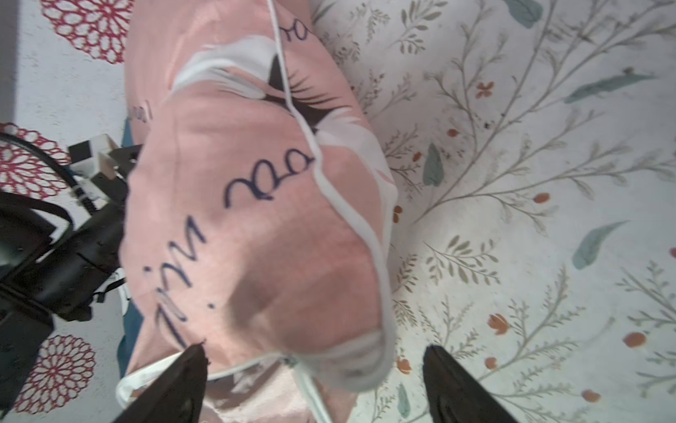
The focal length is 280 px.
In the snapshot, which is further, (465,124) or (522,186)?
(465,124)

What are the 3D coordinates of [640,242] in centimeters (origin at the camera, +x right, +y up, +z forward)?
(15.5, -1.5, 15.6)

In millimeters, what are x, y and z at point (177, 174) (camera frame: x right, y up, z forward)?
(-77, 16, 124)

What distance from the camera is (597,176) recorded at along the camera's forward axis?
16.8 cm

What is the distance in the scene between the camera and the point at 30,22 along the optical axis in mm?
382

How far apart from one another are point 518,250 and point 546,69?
4.24 inches

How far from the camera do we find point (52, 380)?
63.5 centimetres

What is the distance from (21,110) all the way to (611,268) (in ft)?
2.645

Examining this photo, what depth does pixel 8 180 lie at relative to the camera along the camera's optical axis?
20.61 inches

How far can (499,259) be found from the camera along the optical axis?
0.639ft

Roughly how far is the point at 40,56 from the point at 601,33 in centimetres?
70.9

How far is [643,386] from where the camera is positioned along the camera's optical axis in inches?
6.03

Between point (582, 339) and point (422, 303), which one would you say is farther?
point (422, 303)

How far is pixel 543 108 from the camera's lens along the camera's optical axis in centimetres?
18.4

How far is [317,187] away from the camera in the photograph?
0.117 metres

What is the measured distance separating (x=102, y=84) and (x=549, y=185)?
68.9cm

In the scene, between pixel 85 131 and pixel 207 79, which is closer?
pixel 207 79
